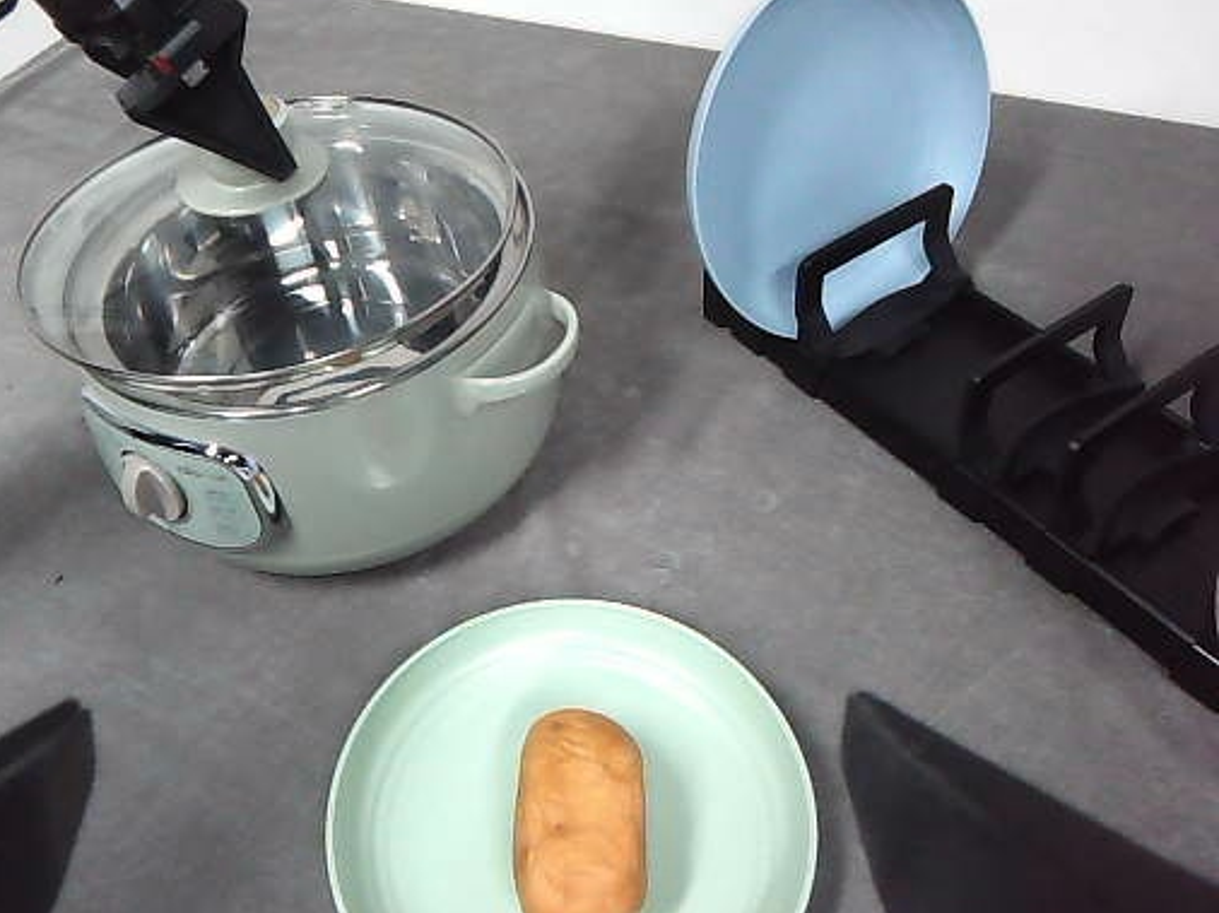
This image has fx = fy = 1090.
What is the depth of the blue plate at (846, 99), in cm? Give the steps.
Physical size ≈ 18.9 cm
Edges: (693, 221), (979, 38)
Apparent size = √((979 - 693)² + (221 - 38)²) = 340 px
Depth = focal length · physical size / apparent size = 1090 · 18.9 / 340 = 60.6 cm
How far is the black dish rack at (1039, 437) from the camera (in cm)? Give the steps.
Physical size ≈ 13.1 cm
Edges: (951, 504), (1123, 284)
Apparent size = √((1123 - 951)² + (504 - 284)²) = 279 px
Depth = focal length · physical size / apparent size = 1090 · 13.1 / 279 = 51.2 cm
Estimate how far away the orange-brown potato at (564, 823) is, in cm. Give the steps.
Physical size ≈ 4.9 cm
Edges: (517, 825), (645, 821)
Apparent size = √((645 - 517)² + (825 - 821)²) = 128 px
Depth = focal length · physical size / apparent size = 1090 · 4.9 / 128 = 41.7 cm
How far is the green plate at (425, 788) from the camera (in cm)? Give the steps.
Physical size ≈ 19.8 cm
Edges: (326, 826), (815, 826)
Apparent size = 815 - 326 = 489 px
Depth = focal length · physical size / apparent size = 1090 · 19.8 / 489 = 44.1 cm
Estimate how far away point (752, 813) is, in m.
0.454
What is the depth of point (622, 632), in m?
0.507
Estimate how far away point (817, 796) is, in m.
0.463
